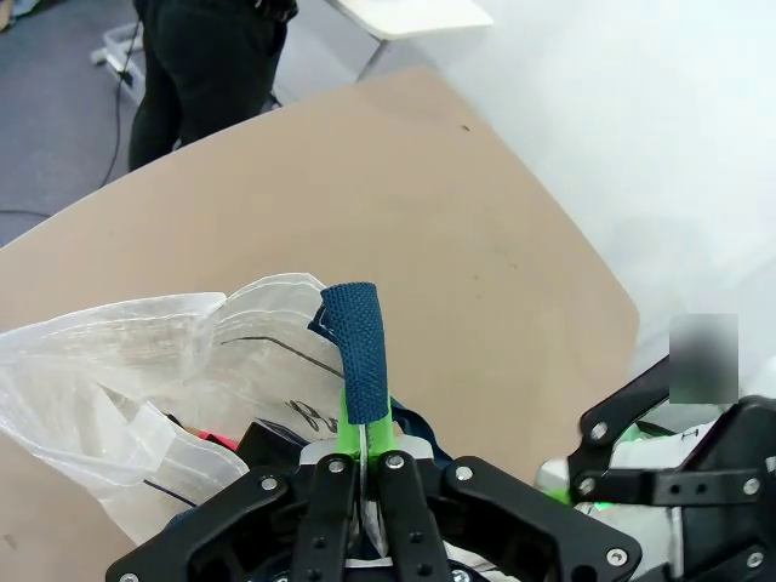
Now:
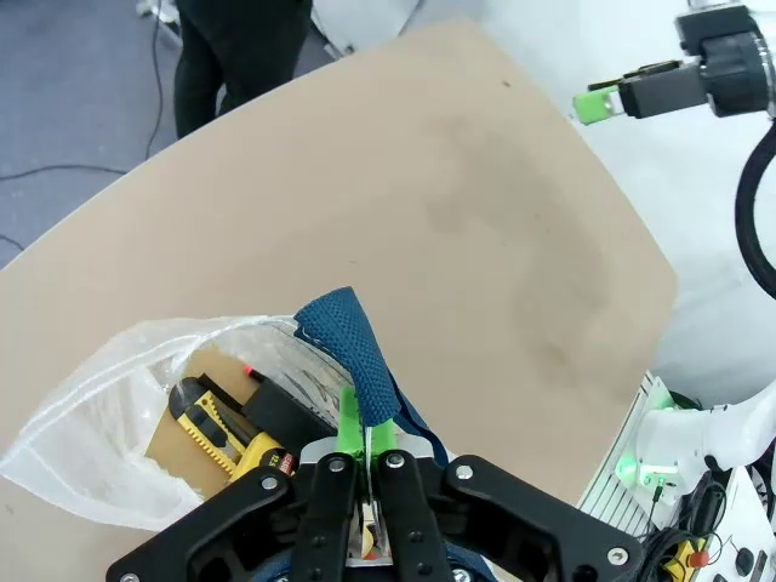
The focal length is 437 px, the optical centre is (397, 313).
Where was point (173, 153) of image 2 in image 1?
[146, 172]
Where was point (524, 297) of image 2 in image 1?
[498, 329]
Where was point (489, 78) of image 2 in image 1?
[450, 121]
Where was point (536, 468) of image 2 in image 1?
hidden
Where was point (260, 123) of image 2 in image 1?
[233, 150]
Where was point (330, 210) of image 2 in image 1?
[305, 239]
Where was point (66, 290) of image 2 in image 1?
[24, 308]
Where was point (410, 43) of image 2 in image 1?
[375, 85]
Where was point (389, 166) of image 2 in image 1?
[361, 199]
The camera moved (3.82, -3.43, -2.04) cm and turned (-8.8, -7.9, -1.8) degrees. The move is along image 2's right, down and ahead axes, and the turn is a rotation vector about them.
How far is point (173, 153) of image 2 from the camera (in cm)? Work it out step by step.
Same point in image 1: (146, 172)
Lens distortion: too large to triangulate
Depth ≈ 37.7 cm
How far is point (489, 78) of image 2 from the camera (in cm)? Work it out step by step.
Same point in image 1: (450, 121)
Lens distortion: too large to triangulate
Depth ≈ 59.4 cm
